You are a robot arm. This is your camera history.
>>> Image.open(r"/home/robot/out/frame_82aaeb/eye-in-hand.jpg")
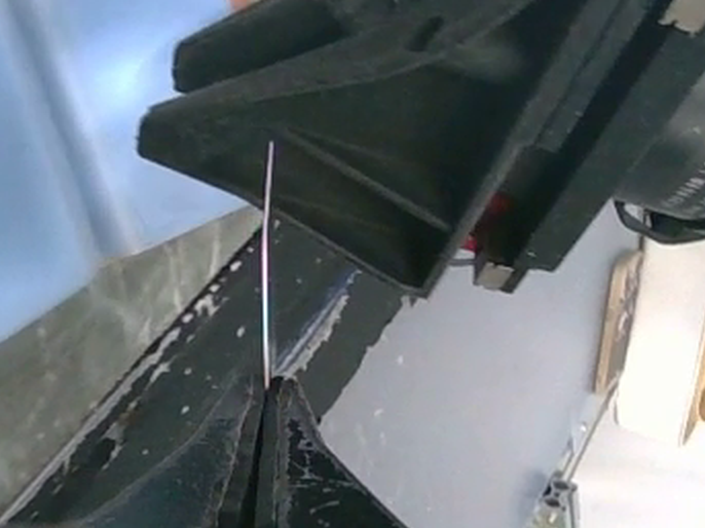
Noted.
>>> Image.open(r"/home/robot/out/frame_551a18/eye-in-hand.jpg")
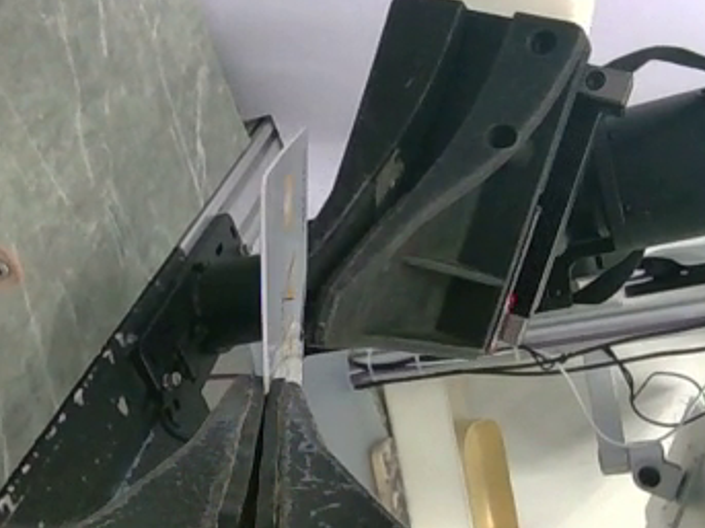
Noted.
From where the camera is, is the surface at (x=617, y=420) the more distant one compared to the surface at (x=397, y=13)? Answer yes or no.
Yes
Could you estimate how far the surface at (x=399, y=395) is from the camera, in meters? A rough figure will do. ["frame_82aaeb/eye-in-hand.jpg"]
0.48 meters
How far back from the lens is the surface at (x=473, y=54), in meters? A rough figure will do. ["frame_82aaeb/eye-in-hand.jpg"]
0.16 meters
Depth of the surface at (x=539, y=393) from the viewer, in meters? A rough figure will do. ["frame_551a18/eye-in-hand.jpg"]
1.03 meters
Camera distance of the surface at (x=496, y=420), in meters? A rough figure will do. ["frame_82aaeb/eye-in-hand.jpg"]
0.63 meters
